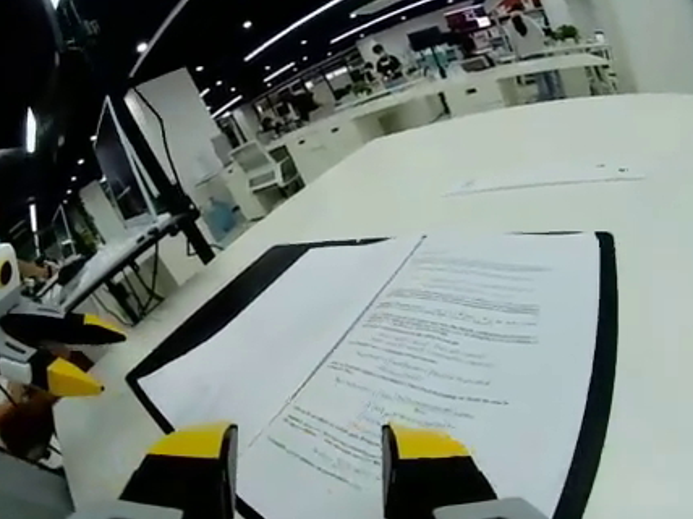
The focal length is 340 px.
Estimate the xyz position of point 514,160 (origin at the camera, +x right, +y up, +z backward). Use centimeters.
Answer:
(27.1, 15.9, -48.7)

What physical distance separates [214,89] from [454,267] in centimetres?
582.7

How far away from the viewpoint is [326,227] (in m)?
0.549

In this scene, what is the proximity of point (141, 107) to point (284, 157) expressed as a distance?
2.411 m

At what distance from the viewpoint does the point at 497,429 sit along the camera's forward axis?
0.151 meters

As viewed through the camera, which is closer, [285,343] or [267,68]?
[285,343]

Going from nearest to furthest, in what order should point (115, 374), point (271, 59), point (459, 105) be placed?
point (115, 374), point (459, 105), point (271, 59)

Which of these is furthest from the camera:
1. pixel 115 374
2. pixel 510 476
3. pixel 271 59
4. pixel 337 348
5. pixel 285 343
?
pixel 271 59

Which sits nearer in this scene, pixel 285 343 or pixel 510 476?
pixel 510 476

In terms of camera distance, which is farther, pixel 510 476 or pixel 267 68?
pixel 267 68

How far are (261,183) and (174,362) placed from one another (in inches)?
124.24

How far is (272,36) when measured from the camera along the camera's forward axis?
455.2 cm

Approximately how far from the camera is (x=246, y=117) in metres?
5.165

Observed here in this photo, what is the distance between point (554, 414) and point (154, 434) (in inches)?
12.60

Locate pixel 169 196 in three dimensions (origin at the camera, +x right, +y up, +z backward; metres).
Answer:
(-0.370, 0.140, -0.649)

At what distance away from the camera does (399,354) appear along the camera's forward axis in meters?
0.231

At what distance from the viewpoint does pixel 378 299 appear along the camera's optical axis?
304 millimetres

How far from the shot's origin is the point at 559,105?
2.286 ft

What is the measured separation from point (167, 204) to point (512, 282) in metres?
0.661

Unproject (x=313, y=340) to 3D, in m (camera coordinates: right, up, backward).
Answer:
(-0.028, -0.070, -0.289)

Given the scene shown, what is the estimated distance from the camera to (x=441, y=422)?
169 mm

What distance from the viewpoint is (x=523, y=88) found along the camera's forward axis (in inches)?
144.16

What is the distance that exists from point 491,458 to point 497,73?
259.7 cm
